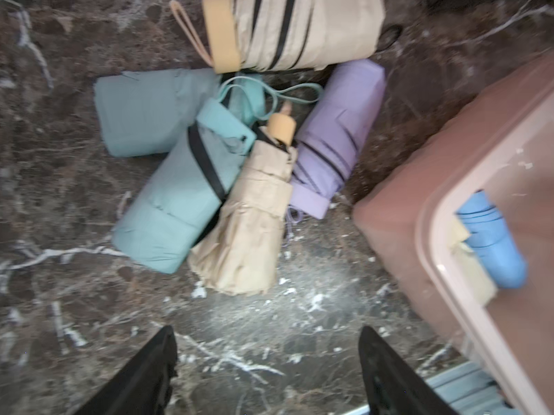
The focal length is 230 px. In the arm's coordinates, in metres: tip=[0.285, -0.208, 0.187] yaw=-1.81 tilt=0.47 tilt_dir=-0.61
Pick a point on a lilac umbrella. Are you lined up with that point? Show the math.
Lilac umbrella: pixel (333, 133)
Going straight down, the gripper lands at: (243, 263)
Offset right in the picture ≈ 0.093 m
Offset up in the picture ≈ 0.115 m
Picture right, in the arm's axes = (cos(yaw), sin(yaw)) = (cos(-1.81), sin(-1.81)) = (-0.237, -0.972)
Picture up, in the arm's axes = (-sin(yaw), cos(yaw)) = (0.972, -0.237)
Move = offset right × picture right + offset up × picture up = 0.093 × (-0.237, -0.972) + 0.115 × (0.972, -0.237) = (0.090, -0.118) m
New position = tip + move = (0.285, -0.208) + (0.090, -0.118) = (0.375, -0.326) m
Length of the move = √(0.090² + (-0.118)²) = 0.148 m
Lined up (within 0.02 m)? 0.148 ≥ 0.02, so no
